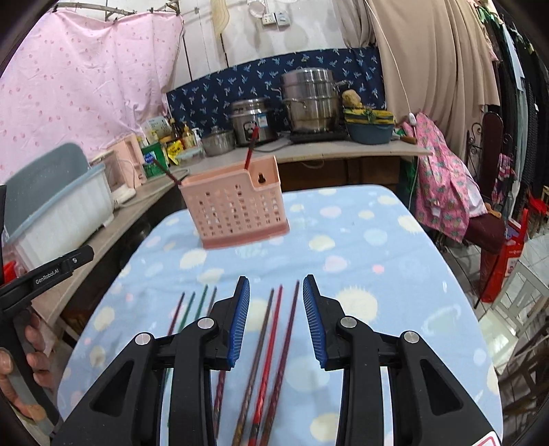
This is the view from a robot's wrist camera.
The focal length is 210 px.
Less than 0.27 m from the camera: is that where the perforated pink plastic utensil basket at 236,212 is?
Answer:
nope
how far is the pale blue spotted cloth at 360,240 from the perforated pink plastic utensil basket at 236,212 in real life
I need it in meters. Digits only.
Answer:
0.232
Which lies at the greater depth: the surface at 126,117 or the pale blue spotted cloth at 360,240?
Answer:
surface at 126,117
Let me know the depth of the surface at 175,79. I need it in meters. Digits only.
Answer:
1.138
